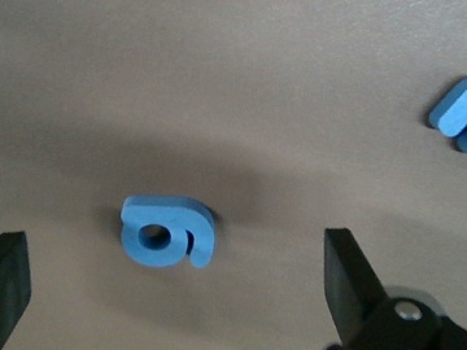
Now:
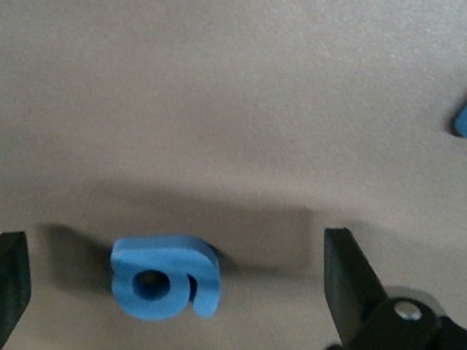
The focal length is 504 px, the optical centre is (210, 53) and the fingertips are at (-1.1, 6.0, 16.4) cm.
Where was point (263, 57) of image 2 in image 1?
[264, 48]
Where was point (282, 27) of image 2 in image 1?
[281, 23]
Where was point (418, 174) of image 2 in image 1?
[393, 158]
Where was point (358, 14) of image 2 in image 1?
[350, 16]
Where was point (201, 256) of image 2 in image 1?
[199, 215]
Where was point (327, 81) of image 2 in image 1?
[318, 72]
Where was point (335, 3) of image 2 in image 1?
[330, 4]
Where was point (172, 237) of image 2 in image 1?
[174, 199]
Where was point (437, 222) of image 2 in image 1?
[407, 201]
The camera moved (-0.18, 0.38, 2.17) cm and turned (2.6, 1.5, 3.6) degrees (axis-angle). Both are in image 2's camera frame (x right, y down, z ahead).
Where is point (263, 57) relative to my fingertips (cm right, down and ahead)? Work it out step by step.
In image 1: (264, 48)
Lens distortion: small
With the camera's turn undone = (264, 48) rotated by (-2.6, -1.5, -3.6) degrees = (251, 68)
Shift in x = 251 - 263 = -12 px
Pixels from centre = 251 - 210 = 41 px
Depth = (focal length * move right - pixels from centre * move ahead) / shift = (504 * (-0.18) - 41 * 2.17) / (-12) = (-90.72 - 88.97) / (-12) = -179.69 / (-12) = 15.0 cm
Right of the camera = (x - centre x) * depth / focal length = (263 - 210) * 15.0 / 504 = 1.6 cm
Down from the camera = (y - centre y) * depth / focal length = (57 - 53) * 15.0 / 504 = 0.1 cm
From the fingertips = (right, down, depth) - fingertips = (1.6, 0.1, 15.0) - (-1.1, 6.0, 16.4) = (2.7, -5.9, -1.4) cm
If I closed now, would that point be between the fingertips? no
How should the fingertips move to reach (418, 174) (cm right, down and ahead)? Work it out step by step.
In image 1: (393, 158)
Lens distortion: small
With the camera's turn undone = (393, 158) rotated by (-2.6, -1.5, -3.6) degrees = (387, 170)
Shift in x = 387 - 418 = -31 px
Pixels from centre = 387 - 210 = 177 px
Depth = (focal length * move right - pixels from centre * move ahead) / shift = (504 * (-0.18) - 177 * 2.17) / (-31) = (-90.72 - 384.09) / (-31) = -474.81 / (-31) = 15.3 cm
Right of the camera = (x - centre x) * depth / focal length = (418 - 210) * 15.3 / 504 = 6.3 cm
Down from the camera = (y - centre y) * depth / focal length = (174 - 53) * 15.3 / 504 = 3.7 cm
From the fingertips = (right, down, depth) - fingertips = (6.3, 3.7, 15.3) - (-1.1, 6.0, 16.4) = (7.4, -2.3, -1.1) cm
If I closed now, would that point be between the fingertips? no
